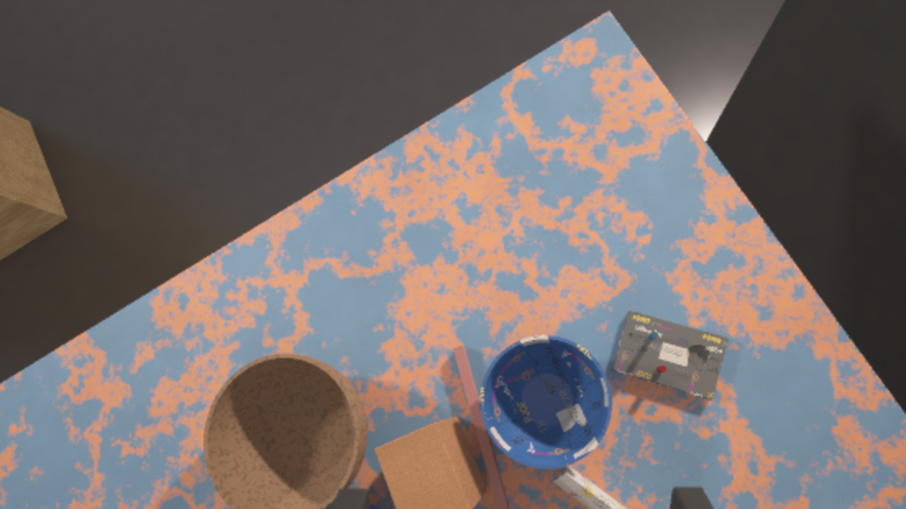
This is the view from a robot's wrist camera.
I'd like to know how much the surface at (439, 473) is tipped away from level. 0 deg
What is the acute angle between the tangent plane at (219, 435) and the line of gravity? 6 deg
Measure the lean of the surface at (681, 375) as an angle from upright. 90 deg
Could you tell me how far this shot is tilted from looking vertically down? 19 deg
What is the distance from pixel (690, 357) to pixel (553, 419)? 11.9 centimetres
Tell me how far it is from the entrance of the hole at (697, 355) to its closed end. 0.4 centimetres
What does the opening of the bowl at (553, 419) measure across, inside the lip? 9.1 centimetres
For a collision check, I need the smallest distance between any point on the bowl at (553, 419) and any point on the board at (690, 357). 2.2 centimetres
